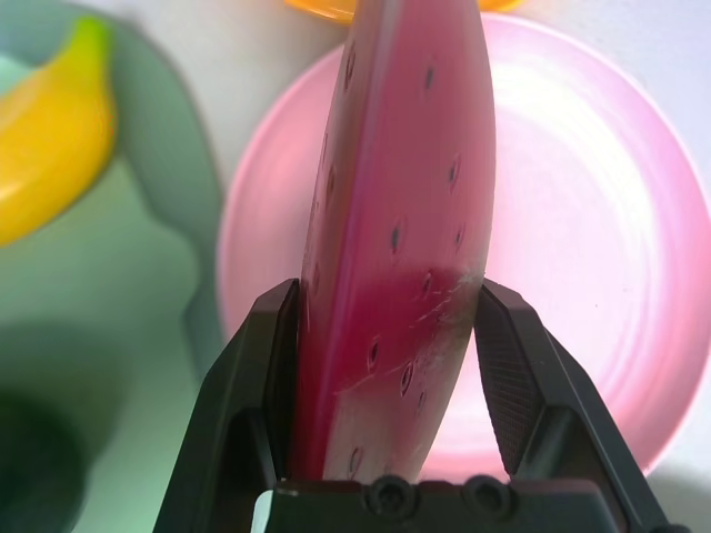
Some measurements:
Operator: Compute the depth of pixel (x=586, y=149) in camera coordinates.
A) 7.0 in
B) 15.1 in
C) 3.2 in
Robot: A
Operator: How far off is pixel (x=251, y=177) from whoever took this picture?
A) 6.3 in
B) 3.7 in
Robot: A
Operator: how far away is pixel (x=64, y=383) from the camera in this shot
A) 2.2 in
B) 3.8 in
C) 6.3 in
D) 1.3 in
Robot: C
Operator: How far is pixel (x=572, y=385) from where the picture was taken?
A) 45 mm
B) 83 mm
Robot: B
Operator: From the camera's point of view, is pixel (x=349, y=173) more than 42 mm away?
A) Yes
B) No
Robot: A
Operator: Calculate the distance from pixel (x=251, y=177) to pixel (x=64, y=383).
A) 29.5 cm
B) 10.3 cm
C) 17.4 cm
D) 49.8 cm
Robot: B
